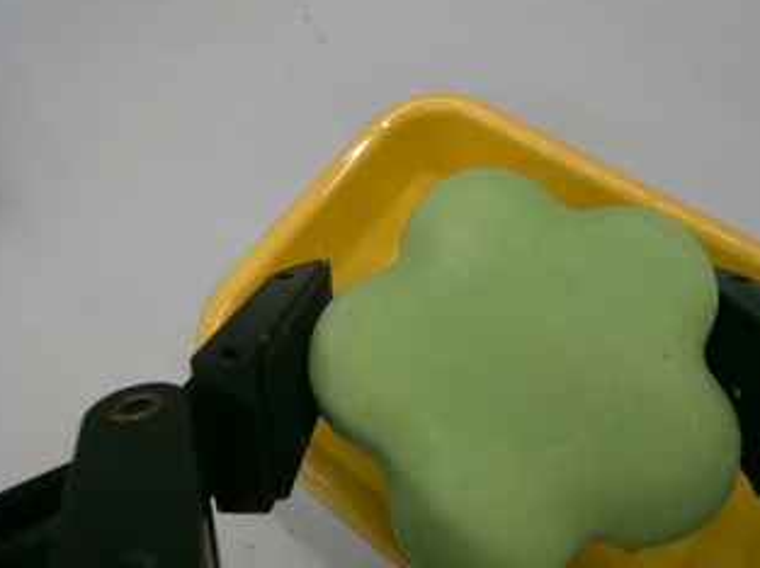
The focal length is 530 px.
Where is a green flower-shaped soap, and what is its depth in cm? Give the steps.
Pixel: (511, 375)
Edges: (319, 397), (705, 338)
Size in the image = sqrt((705 - 319)^2 + (397 - 338)^2) = 390 px
Real size ≈ 4.8 cm
Distance = focal length * real size / size in the image = 530 * 4.8 / 390 = 6.5 cm
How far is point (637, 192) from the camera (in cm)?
11.7
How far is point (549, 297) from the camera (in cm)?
6.5
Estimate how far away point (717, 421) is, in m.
0.062
